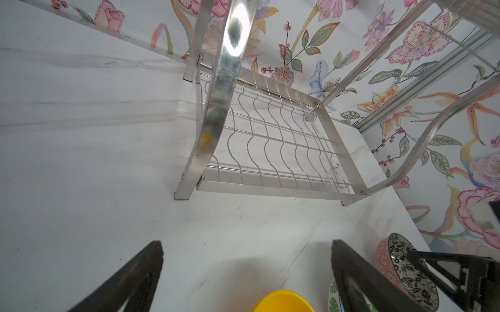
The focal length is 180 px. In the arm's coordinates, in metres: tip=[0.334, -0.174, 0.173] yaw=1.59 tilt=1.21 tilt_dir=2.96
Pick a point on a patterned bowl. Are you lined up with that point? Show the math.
Patterned bowl: at (393, 264)
Going straight down, the gripper lands at: (184, 281)
Error right in the image ≈ 0.334 m
Error up in the image ≈ 0.031 m
Image right, in the arm's axes = (cos(yaw), sin(yaw)) = (cos(1.59), sin(1.59)) = (-0.019, 1.000)
Image up, in the arm's axes = (-sin(yaw), cos(yaw)) = (-1.000, -0.019)
Move = error right × image right + error up × image up = 0.334 × (-0.019, 1.000) + 0.031 × (-1.000, -0.019) = (-0.037, 0.333) m
Target = tip + move = (0.334, -0.174) + (-0.037, 0.333) = (0.297, 0.159) m
Distance to move = √((-0.037)² + 0.333²) = 0.335 m
Lined up (within 0.02 m)? 0.335 ≥ 0.02, so no
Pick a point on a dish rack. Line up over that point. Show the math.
Dish rack: at (269, 147)
Going straight down, the gripper lands at: (184, 281)
Error right in the image ≈ 0.133 m
Error up in the image ≈ 0.237 m
Image right, in the arm's axes = (cos(yaw), sin(yaw)) = (cos(1.59), sin(1.59)) = (-0.019, 1.000)
Image up, in the arm's axes = (-sin(yaw), cos(yaw)) = (-1.000, -0.019)
Move = error right × image right + error up × image up = 0.133 × (-0.019, 1.000) + 0.237 × (-1.000, -0.019) = (-0.240, 0.128) m
Target = tip + move = (0.334, -0.174) + (-0.240, 0.128) = (0.094, -0.046) m
Distance to move = √((-0.240)² + 0.128²) = 0.272 m
Already lined up (within 0.02 m)? 0.272 ≥ 0.02, so no
